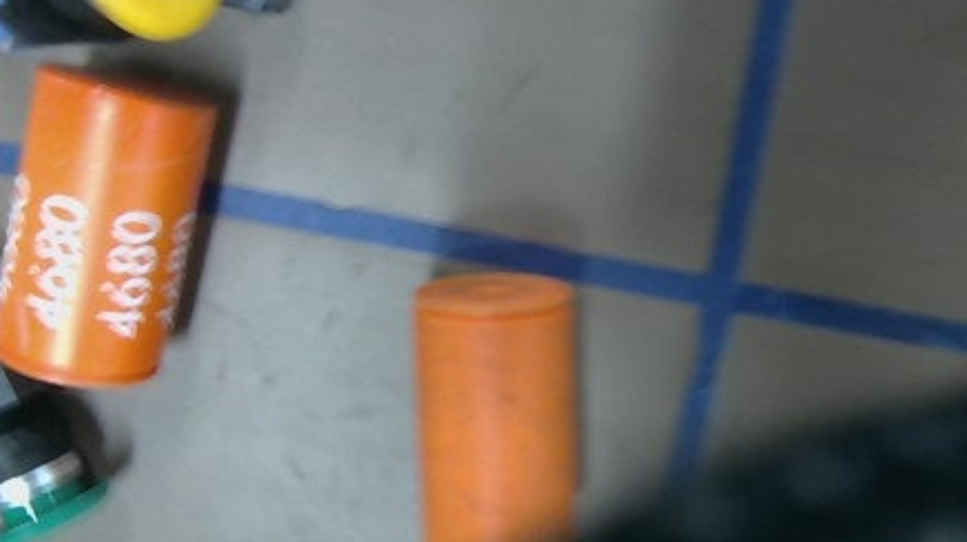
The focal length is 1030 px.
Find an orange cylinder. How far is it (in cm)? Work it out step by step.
Position in the image: (105, 197)
Endpoints: (68, 383), (129, 82)
Size in the image = √((129 − 68)² + (383 − 82)²) = 307 px
Real size ≈ 8.3 cm
Depth = focal length × real size ÷ size in the image = 1030 × 8.3 ÷ 307 = 27.8 cm
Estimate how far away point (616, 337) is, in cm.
32.1
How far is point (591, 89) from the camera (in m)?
0.30
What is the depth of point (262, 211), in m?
0.31
